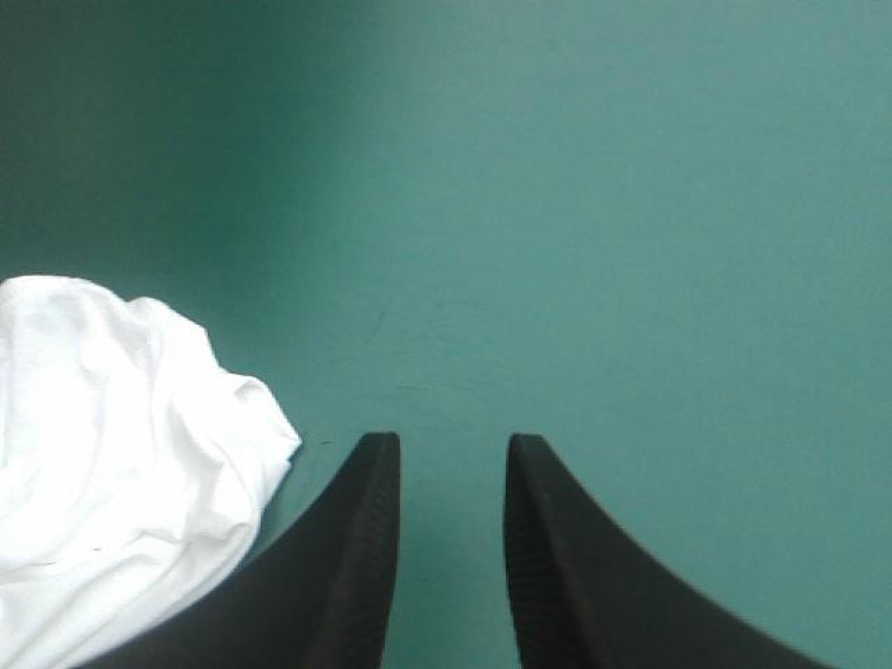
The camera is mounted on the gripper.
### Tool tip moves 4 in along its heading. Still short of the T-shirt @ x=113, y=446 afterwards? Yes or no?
Yes

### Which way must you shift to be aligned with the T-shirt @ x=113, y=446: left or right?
Left

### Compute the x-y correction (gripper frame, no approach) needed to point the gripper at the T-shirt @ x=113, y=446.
7.3 in left, 5.5 in down

